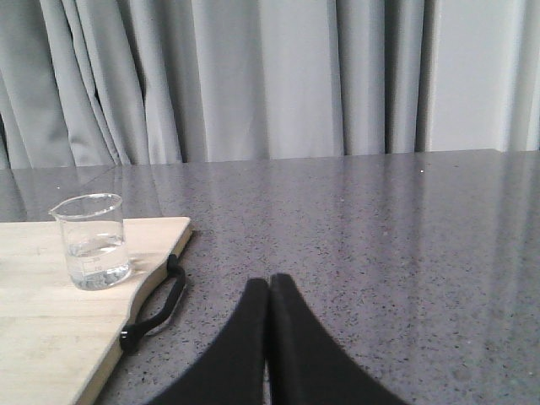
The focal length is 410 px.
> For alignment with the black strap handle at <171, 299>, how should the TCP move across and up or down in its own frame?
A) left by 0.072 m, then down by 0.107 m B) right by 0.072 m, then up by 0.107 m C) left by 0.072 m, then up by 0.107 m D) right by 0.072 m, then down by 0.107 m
A
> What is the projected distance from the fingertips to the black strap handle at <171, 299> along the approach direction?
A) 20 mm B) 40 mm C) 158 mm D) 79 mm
C
